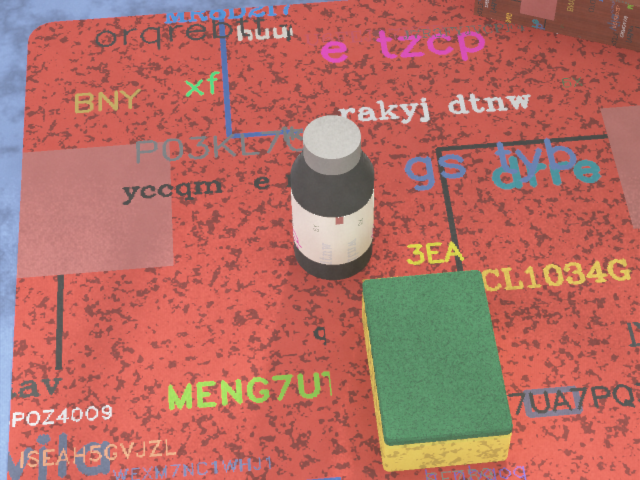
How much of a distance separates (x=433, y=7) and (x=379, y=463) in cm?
33.6

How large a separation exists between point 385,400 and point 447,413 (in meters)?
0.032

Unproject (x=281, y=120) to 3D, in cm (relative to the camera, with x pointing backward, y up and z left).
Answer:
(-87.8, 7.3, 2.4)

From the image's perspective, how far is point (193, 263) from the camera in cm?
81.3

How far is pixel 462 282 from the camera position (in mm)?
761

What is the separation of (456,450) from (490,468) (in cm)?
2.6

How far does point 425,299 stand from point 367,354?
0.148 ft

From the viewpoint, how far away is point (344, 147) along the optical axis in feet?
2.418

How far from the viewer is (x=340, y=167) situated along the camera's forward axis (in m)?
0.739

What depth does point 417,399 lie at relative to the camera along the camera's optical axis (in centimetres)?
71.9

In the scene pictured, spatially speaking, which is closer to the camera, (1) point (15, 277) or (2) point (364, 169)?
(2) point (364, 169)

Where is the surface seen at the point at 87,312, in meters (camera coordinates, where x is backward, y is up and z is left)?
(-0.794, -0.040, 0.129)

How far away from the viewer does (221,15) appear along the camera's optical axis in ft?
3.063

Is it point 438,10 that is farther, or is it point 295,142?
point 438,10

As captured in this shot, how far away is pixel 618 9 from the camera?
886 mm

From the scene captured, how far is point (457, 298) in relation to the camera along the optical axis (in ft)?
2.478

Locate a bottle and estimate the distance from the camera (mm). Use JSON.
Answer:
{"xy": [332, 200], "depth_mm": 750}

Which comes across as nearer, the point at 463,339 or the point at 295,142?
the point at 463,339
